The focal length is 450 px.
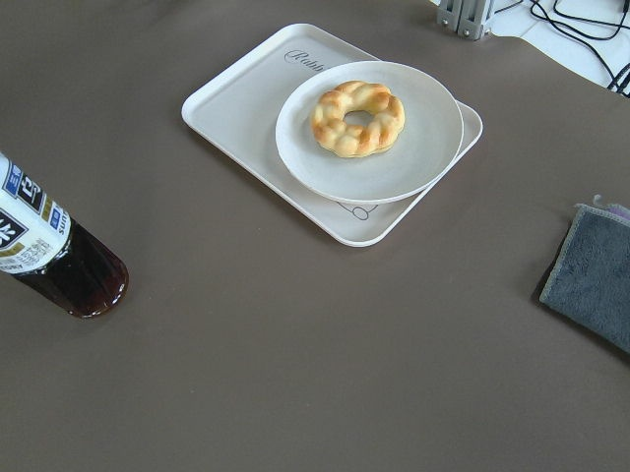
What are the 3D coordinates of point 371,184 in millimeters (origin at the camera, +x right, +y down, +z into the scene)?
(58, -52, 475)

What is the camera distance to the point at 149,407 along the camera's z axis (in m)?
0.391

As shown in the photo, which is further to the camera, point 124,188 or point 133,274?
point 124,188

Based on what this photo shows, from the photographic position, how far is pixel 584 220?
429 millimetres

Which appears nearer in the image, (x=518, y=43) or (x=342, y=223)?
(x=342, y=223)

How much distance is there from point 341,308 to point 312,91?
265 mm

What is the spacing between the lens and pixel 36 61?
65.1cm

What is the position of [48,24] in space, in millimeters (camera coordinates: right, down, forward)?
(-411, -324, 696)

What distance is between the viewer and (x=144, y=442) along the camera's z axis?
0.377 metres

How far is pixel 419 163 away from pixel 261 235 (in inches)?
7.17

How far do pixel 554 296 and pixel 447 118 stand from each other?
215 millimetres

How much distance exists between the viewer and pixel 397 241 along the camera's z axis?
0.447 meters

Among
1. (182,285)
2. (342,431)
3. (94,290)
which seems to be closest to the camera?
(342,431)

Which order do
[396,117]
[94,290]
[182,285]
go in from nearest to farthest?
1. [94,290]
2. [182,285]
3. [396,117]

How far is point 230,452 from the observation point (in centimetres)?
36.6

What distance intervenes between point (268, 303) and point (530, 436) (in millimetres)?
242

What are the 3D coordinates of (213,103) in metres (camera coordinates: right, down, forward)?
(-0.128, -0.163, 0.567)

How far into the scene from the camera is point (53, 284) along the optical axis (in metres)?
0.360

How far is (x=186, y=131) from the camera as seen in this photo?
551 millimetres

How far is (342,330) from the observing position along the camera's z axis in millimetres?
408

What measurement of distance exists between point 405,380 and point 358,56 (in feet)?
1.311

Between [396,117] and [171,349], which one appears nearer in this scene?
[171,349]

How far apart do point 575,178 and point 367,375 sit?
29.2cm
